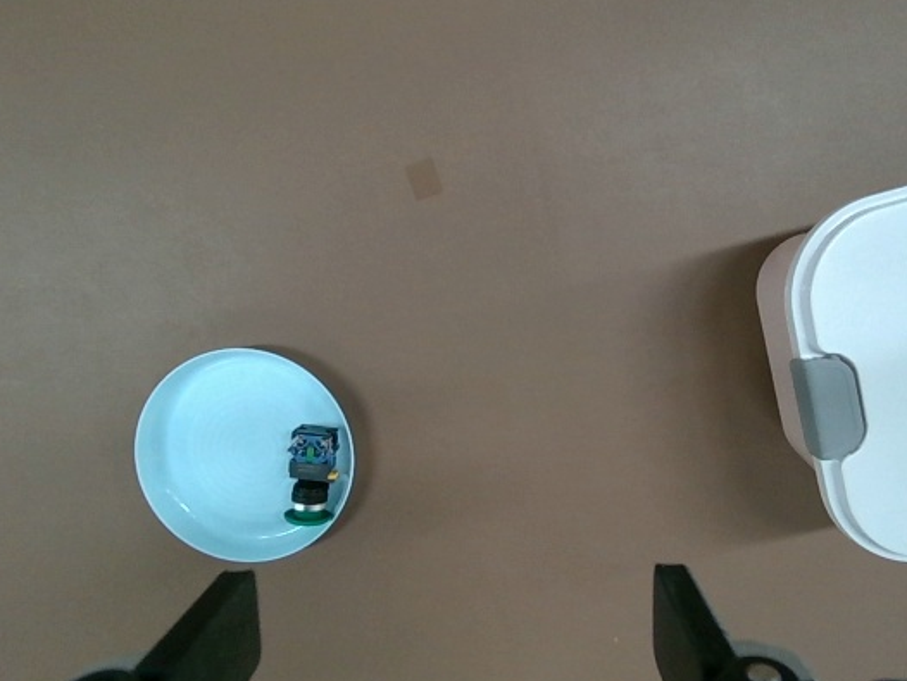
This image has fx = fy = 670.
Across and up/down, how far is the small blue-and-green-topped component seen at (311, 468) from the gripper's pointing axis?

left by 14.6 centimeters and down by 8.7 centimeters

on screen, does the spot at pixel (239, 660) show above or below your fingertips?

below

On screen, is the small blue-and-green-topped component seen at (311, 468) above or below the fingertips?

above

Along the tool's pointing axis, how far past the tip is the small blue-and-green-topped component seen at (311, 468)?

37.4 centimeters

